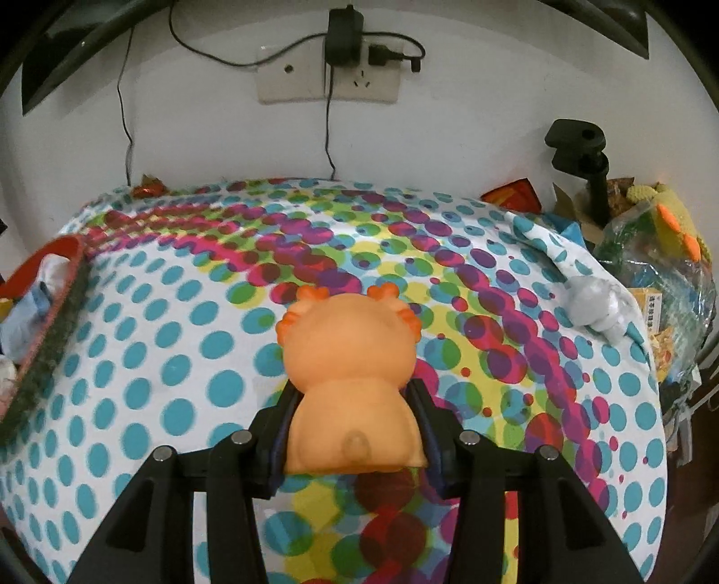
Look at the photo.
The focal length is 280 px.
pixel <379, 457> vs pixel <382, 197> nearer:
Pixel <379, 457>
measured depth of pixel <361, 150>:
30.8 cm
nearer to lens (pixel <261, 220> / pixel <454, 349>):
Pixel <454, 349>
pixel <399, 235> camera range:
25.8 cm
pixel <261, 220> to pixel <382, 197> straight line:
14.4 cm
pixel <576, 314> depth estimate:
17.7 cm
